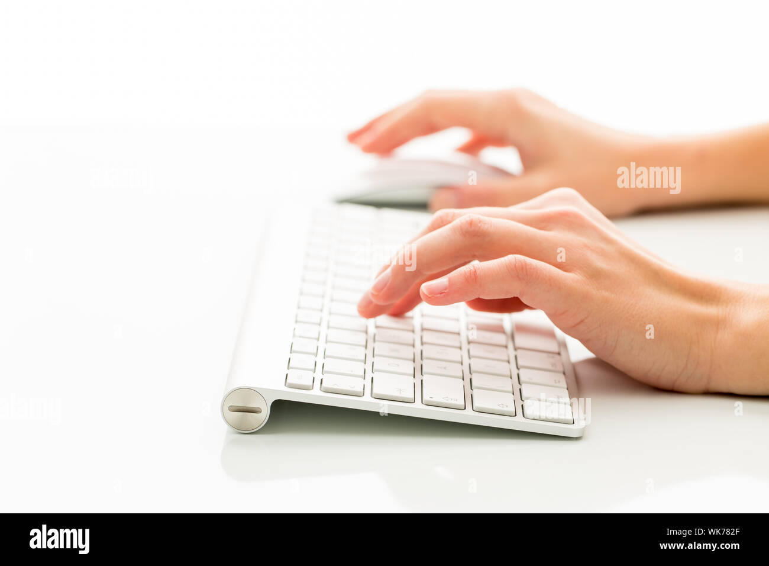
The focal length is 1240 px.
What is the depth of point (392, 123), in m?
0.717
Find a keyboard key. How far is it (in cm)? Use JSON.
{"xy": [548, 412], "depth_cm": 49.3}
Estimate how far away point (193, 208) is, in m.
0.673
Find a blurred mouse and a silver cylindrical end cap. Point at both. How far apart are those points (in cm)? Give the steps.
Blurred mouse: pixel (415, 180), depth ≈ 69.8 cm
Silver cylindrical end cap: pixel (245, 409), depth ≈ 48.0 cm
Offset across the image ≈ 12.8 cm
Depth offset = 69.8 - 48.0 = 21.8 cm
Total distance = √(offset across the image² + depth offset²) = √(12.8² + 21.8²) = 25.3 cm
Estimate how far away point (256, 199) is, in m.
0.695
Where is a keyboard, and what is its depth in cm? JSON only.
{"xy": [391, 346], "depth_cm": 52.3}
